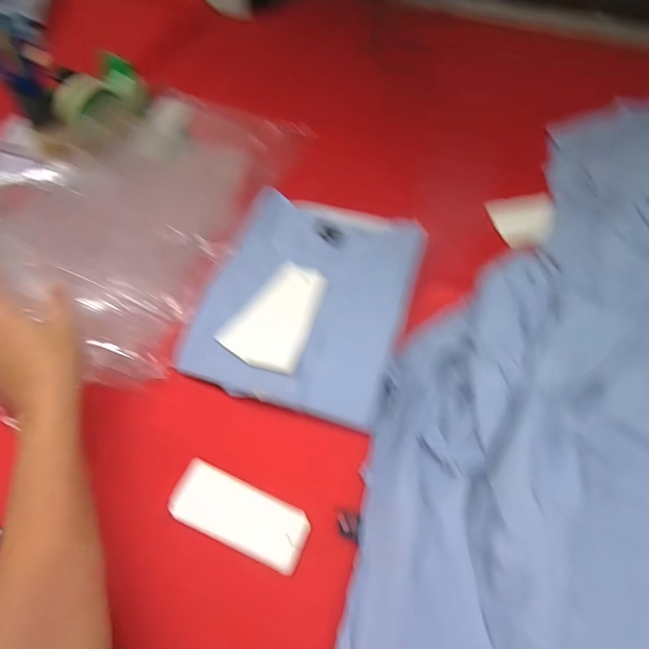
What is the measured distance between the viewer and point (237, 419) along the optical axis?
1.489 ft

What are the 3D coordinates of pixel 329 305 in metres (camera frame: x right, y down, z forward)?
(0.005, -0.019, 0.478)

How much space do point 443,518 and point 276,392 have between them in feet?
0.606

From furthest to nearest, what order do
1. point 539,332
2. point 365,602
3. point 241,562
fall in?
point 539,332 → point 241,562 → point 365,602

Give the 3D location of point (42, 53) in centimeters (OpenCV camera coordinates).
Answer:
(-34.3, -32.8, 54.6)

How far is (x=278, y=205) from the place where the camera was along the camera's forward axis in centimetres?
53.2

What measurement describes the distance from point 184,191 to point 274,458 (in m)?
0.389

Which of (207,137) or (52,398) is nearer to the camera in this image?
(52,398)

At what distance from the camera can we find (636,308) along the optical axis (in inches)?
18.18

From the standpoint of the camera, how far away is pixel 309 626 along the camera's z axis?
38.6 centimetres

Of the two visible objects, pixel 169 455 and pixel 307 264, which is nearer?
pixel 169 455

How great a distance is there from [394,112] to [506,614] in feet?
3.380

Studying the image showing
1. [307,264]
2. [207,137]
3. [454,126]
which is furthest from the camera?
[454,126]

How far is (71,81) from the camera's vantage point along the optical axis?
578mm

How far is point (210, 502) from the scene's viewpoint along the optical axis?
0.412 m

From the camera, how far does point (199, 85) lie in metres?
0.806

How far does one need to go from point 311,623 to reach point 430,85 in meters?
1.123

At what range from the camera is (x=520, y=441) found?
1.306 feet

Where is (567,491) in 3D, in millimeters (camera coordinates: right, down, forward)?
(206, 141, 383)

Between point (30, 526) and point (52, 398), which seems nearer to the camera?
point (30, 526)

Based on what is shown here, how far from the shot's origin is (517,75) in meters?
1.074

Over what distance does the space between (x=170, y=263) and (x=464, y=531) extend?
42.7 cm
